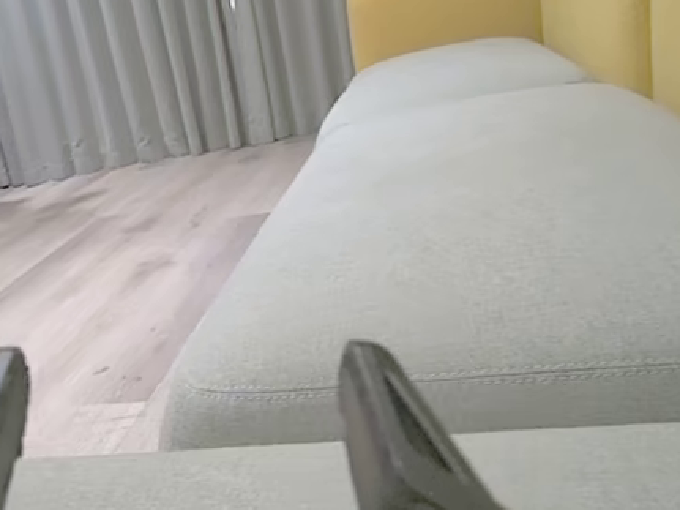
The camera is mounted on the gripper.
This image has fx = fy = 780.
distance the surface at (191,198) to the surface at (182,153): 3.4 ft.
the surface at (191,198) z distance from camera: 9.3 ft.
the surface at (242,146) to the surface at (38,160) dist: 3.5 ft.
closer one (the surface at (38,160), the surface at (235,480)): The surface at (235,480).
